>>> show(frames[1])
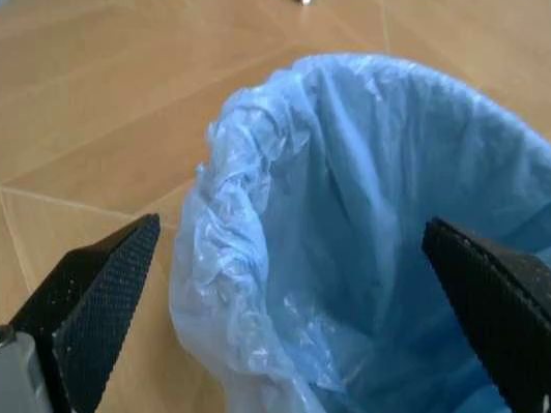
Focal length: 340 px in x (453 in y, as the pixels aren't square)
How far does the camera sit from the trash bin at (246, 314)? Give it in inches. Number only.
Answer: 6.1
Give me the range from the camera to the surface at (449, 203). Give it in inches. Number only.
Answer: 11.3
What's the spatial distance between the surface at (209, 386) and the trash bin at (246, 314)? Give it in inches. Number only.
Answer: 9.4
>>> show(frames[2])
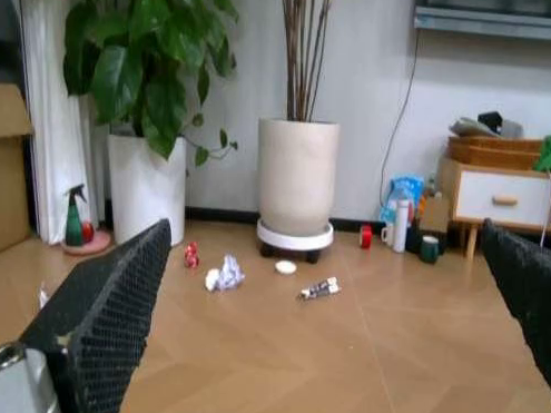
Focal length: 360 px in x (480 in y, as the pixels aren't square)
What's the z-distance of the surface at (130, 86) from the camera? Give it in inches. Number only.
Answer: 58.7
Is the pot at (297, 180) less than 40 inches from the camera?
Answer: Nope
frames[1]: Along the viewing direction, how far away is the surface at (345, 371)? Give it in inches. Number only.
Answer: 15.1
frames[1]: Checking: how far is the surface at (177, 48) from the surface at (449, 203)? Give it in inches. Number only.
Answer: 21.3
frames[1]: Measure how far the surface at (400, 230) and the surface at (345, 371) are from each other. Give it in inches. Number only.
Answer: 5.7
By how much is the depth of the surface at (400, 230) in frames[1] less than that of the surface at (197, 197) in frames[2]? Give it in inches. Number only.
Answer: 75.3
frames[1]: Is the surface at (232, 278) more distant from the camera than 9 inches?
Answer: Nope
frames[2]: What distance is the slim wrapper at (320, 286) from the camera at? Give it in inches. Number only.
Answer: 56.8
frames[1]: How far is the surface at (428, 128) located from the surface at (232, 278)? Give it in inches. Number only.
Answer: 7.7
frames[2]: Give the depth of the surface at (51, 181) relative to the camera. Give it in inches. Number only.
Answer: 66.7
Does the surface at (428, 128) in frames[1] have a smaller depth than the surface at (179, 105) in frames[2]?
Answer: Yep
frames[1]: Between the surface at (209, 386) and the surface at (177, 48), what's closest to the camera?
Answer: surface at (209, 386)
